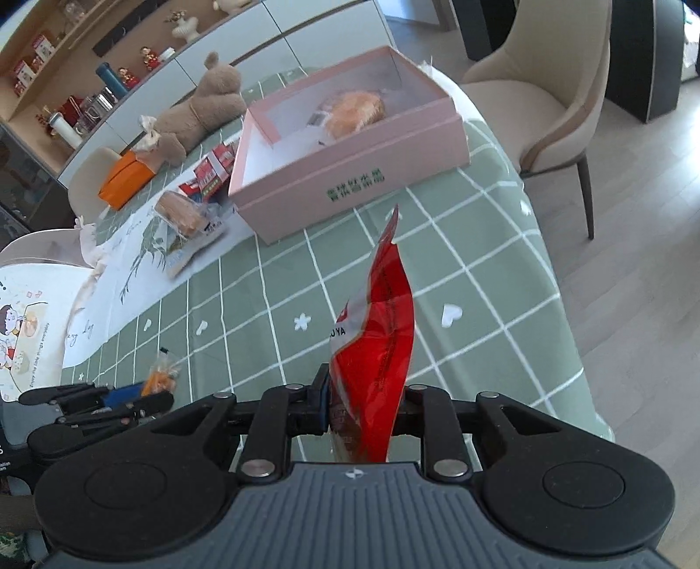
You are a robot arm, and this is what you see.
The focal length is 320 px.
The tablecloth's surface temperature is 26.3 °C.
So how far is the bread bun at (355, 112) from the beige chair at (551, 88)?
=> roughly 84.4 centimeters
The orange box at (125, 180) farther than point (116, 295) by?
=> roughly 15.0 centimeters
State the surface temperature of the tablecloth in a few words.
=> 26.3 °C
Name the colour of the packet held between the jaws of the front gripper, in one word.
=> Red
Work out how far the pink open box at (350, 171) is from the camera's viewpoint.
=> roughly 24.8 centimeters
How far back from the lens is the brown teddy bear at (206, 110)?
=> roughly 50.5 centimeters
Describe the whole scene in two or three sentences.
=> A gripper in the foreground holds a shiny red packet over a table covered with a green and white checked cloth. On the table are a pink open box with a wrapped bun inside, more packaged food and a plush toy. A pale upholstered chair stands on the right, and white cabinets and a shelf of small items are in the background.
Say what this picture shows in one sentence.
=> A black gripper holds a red packet above a table with a green checked cloth, where a pink open box and other packaged items sit.
